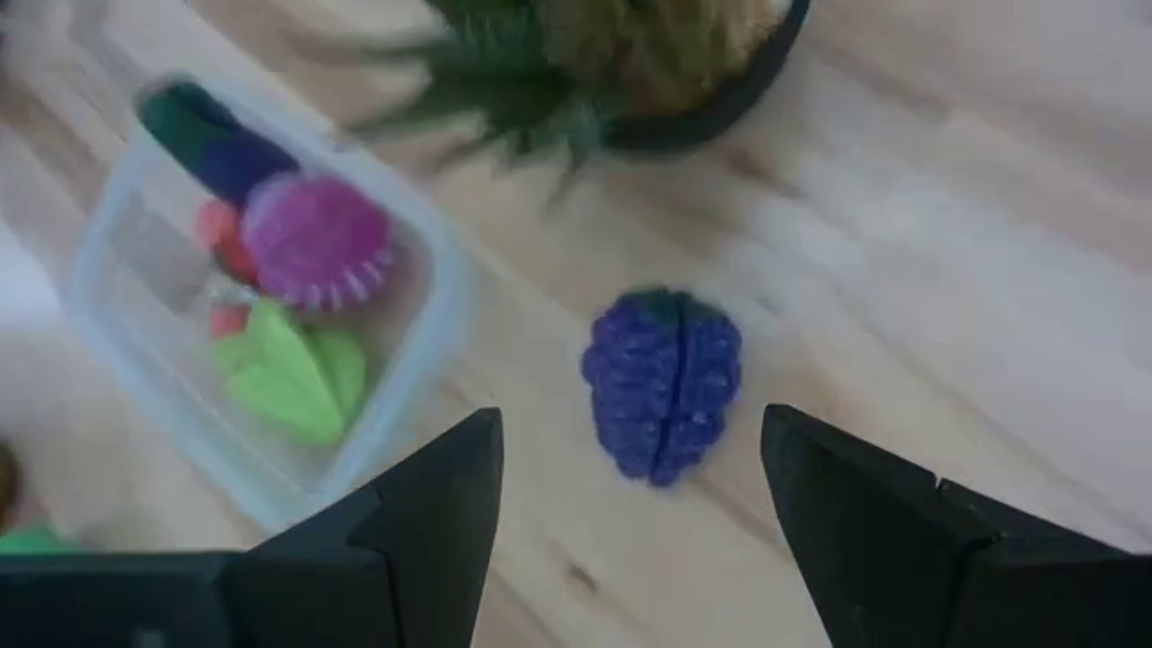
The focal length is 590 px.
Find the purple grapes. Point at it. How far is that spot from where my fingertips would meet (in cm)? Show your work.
Where the fingertips would meet: pixel (635, 426), depth ≈ 10.9 cm
Purple grapes: pixel (665, 382), depth ≈ 16.5 cm
Forward = object depth - fingertip depth = 16.5 - 10.9 = 5.6 cm
Right of the fingertips ≈ 1.4 cm
Down from the fingertips ≈ -0.3 cm
Distance = sqrt(forward^2 + right^2 + down^2) = sqrt(5.6^2 + 1.4^2 + (-0.3)^2) = 5.8 cm
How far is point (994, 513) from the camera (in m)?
0.065
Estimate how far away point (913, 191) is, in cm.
19.0
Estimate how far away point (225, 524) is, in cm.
27.0
